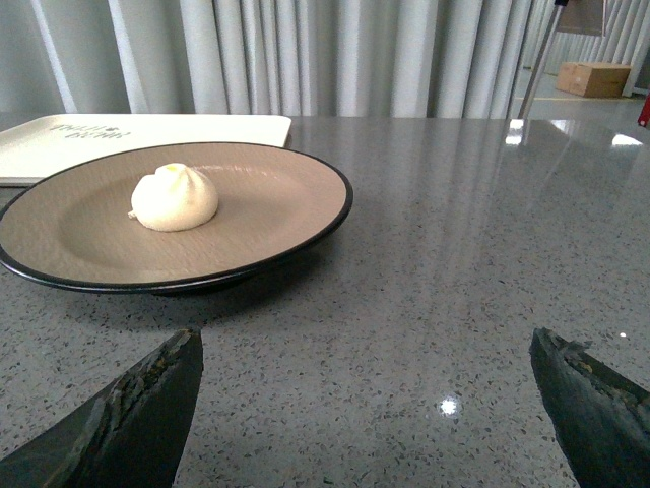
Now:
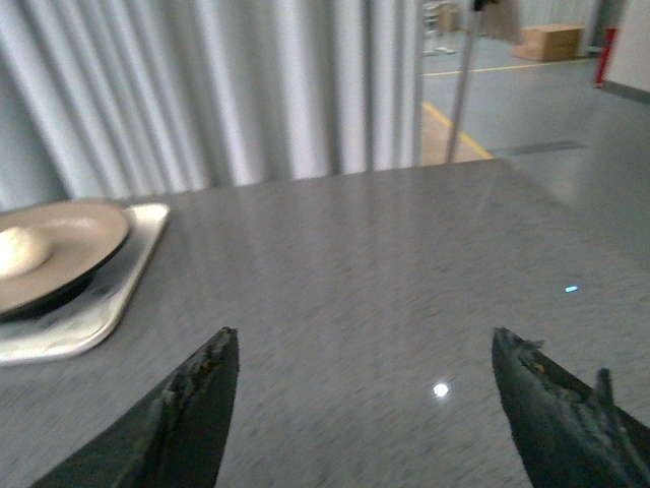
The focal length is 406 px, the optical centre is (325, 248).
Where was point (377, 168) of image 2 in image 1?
[470, 116]
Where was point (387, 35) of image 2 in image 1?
out of view
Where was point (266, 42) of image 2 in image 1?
out of view
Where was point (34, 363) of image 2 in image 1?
hidden
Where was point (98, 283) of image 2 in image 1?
hidden
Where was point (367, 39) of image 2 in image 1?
out of view
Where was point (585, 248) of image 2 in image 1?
out of view
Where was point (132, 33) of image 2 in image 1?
out of view
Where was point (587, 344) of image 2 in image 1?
out of view
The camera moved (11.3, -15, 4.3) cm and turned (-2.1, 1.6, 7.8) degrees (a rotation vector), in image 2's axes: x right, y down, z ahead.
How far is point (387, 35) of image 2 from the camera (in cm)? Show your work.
Match in image 1: out of view, so can't triangulate
Depth ≈ 54.1 cm
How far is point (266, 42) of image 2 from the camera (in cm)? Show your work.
Match in image 1: out of view, so can't triangulate
Depth ≈ 55.1 cm
